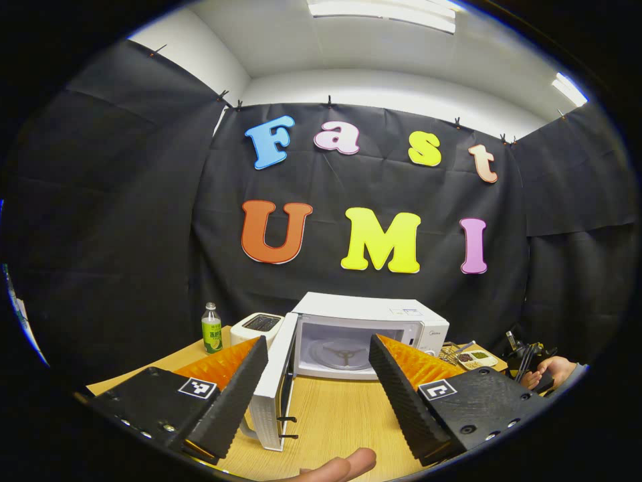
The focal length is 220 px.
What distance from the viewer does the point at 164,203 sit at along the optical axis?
0.730 meters

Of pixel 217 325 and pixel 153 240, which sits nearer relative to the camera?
pixel 217 325

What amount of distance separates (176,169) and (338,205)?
76.3 centimetres

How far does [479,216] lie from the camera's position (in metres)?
0.811

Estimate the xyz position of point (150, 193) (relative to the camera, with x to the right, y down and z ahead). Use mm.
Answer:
(-707, -224, 658)

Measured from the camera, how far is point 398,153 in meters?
0.897

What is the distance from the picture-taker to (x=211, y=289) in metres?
0.889

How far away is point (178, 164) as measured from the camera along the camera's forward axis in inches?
29.96

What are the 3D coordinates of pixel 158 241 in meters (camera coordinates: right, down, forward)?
(-0.689, -0.001, 0.713)

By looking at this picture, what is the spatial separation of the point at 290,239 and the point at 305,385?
0.615m

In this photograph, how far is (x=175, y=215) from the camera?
0.789m

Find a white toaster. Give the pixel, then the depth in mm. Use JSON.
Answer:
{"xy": [258, 326], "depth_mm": 520}

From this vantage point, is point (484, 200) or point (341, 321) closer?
point (341, 321)

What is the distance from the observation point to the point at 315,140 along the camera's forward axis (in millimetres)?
922

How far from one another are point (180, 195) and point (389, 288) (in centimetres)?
102.4

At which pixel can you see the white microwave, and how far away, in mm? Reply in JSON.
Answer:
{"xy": [368, 311], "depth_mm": 529}

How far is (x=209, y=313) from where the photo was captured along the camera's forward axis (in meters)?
0.516

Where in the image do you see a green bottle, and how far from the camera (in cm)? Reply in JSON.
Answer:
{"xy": [211, 328], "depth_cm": 50.1}

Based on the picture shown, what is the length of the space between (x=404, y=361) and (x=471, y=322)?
99.8cm

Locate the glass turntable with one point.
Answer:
[342,353]

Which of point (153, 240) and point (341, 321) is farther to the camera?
point (153, 240)
